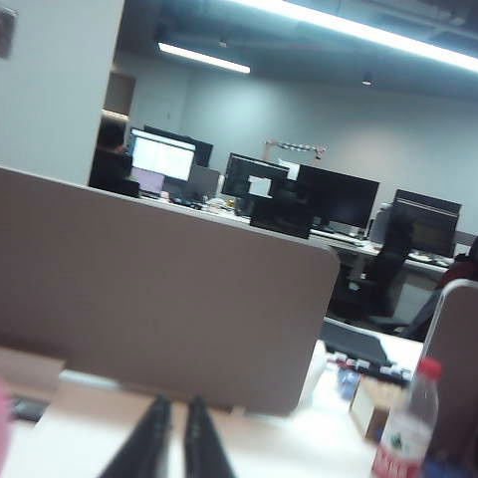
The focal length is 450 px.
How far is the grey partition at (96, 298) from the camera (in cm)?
82.1
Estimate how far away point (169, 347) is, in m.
0.816
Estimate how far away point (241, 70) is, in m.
5.773
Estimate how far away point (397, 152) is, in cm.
529.3
